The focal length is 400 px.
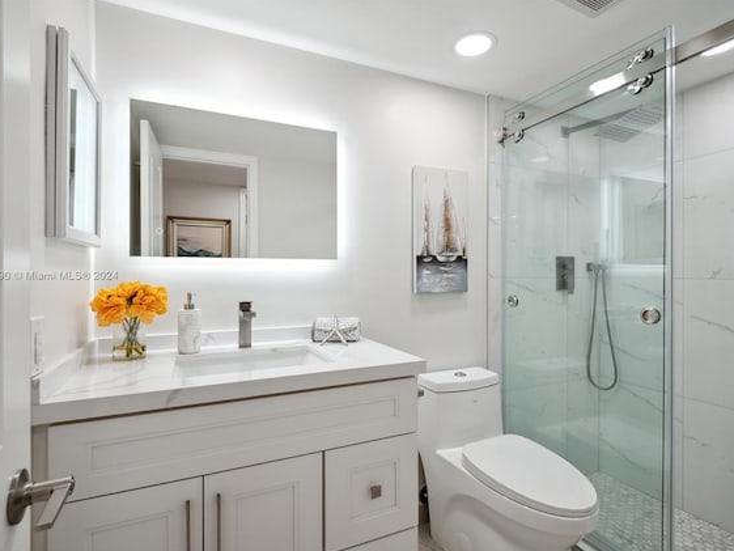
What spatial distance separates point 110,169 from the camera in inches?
57.8

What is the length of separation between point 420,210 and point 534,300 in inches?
29.5

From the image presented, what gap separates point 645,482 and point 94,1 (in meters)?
2.71

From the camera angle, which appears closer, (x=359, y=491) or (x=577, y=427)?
(x=359, y=491)

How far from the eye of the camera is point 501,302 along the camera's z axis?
2.21 metres

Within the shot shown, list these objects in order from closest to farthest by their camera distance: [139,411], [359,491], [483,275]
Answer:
[139,411] < [359,491] < [483,275]

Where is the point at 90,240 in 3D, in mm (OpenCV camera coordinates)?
(-864, -111, 1260)

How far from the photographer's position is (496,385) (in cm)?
191

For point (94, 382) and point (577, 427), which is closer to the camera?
point (94, 382)

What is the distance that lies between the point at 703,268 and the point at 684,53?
101cm

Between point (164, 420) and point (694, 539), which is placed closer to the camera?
point (164, 420)

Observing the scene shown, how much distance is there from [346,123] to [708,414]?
2.17 m

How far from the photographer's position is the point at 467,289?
2.12 metres

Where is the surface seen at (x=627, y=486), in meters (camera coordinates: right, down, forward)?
(1.06, 0.86, 1.63)

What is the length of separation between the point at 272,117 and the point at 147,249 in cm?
74

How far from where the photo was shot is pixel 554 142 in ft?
6.33

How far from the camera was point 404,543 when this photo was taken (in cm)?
132

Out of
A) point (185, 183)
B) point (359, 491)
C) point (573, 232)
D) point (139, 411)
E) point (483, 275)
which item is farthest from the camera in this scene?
point (483, 275)

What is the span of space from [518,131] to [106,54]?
1.84m

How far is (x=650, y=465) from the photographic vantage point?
1527 millimetres

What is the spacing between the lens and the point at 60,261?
1.14 m

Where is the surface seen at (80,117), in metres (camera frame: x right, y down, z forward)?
(-0.86, -0.48, 1.21)

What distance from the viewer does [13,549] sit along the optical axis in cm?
53
